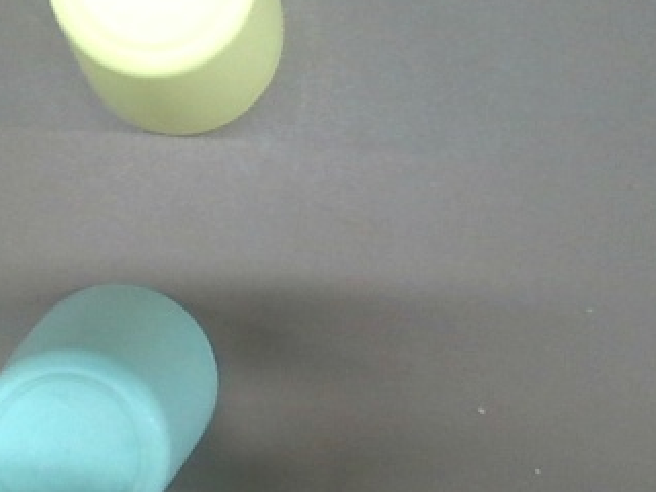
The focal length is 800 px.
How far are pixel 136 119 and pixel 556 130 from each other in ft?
0.499

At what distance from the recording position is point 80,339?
225mm

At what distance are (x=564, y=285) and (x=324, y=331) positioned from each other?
9.0cm

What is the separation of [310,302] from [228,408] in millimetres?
51

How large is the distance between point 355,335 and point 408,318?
2.1 centimetres

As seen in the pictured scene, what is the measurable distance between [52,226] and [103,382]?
0.325ft

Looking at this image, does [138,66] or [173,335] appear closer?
[138,66]

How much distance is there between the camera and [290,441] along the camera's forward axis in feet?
0.987

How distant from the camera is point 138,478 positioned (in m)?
0.211

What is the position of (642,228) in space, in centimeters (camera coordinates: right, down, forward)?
(11.4, -0.6, 30.8)

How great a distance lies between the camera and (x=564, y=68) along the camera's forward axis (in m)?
0.302

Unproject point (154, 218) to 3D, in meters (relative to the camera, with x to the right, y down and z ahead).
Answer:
(-0.065, -0.010, 0.291)

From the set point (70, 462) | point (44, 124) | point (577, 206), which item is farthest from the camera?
point (577, 206)

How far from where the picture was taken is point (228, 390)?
11.71 inches

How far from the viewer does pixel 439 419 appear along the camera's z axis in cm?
30.6

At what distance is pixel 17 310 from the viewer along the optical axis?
28.8cm

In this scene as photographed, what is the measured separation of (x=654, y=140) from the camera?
1.006 feet

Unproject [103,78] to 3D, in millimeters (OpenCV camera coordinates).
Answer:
(-66, -49, 229)

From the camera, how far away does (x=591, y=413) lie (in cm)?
31.1

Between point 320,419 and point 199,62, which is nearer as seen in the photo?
point 199,62

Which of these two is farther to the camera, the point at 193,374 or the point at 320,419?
the point at 320,419

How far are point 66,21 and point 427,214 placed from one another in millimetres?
149

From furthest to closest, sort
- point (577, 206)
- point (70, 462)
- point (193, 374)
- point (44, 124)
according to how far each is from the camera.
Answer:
point (577, 206) > point (44, 124) > point (193, 374) > point (70, 462)
